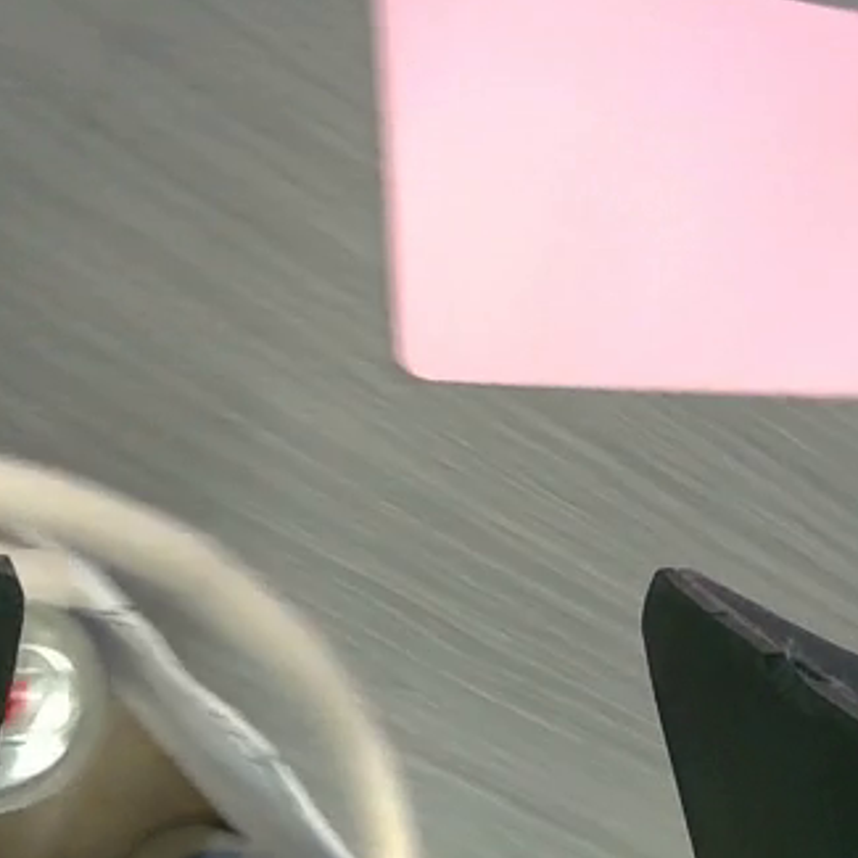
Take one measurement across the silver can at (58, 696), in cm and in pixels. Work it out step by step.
Actual size ~ 4.5 cm
Endpoints: (34, 800), (76, 620)
Size in pixels = sqrt((76 - 34)**2 + (800 - 620)**2) = 185 px
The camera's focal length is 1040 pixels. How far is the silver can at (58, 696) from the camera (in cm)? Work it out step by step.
Distance = focal length * actual size / size in pixels = 1040 * 4.5 / 185 = 25.3 cm
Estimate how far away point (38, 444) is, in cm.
38.4
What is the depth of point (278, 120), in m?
0.440
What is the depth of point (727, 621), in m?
0.120
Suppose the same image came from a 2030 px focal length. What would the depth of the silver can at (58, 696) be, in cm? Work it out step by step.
Distance = focal length * actual size / size in pixels = 2030 * 4.5 / 185 = 49.4 cm
